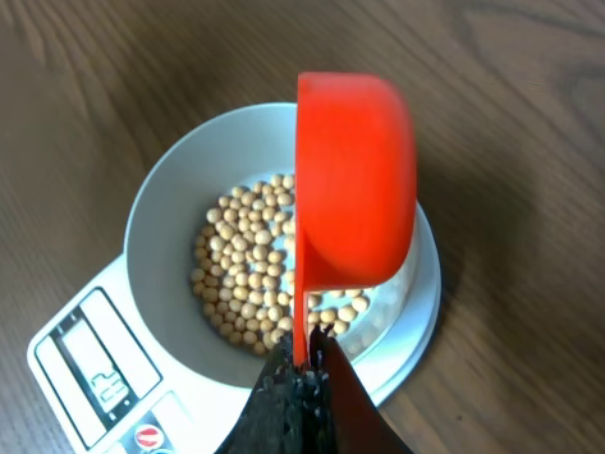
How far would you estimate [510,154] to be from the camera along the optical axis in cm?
25.5

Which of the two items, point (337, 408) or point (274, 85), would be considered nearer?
point (337, 408)

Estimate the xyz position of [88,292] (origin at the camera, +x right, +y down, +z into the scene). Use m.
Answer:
(-0.123, 0.037, 0.235)

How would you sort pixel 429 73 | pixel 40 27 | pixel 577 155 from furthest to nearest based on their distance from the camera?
1. pixel 40 27
2. pixel 429 73
3. pixel 577 155

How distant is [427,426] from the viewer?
211 mm

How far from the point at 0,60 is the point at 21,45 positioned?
0.82 inches

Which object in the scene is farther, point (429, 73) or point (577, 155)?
point (429, 73)

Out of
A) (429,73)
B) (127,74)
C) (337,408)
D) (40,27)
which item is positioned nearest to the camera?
(337,408)

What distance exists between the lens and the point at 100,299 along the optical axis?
23.3 cm

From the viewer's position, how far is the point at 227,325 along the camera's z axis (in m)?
0.189

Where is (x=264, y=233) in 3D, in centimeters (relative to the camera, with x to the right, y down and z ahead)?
(-1.9, 0.3, 20.1)

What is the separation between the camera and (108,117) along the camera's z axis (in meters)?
0.303

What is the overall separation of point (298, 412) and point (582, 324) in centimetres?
21.2

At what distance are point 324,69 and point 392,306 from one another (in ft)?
0.636

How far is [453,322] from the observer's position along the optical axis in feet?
0.743

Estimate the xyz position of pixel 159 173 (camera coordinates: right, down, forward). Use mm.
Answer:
(-63, -24, 182)

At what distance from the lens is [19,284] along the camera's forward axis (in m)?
0.267

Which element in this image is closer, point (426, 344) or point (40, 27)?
point (426, 344)

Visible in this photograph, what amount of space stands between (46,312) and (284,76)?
0.223m

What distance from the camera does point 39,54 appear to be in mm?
334

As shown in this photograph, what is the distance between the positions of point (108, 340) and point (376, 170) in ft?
0.640

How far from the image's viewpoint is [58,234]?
275mm

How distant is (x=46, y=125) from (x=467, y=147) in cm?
30.2
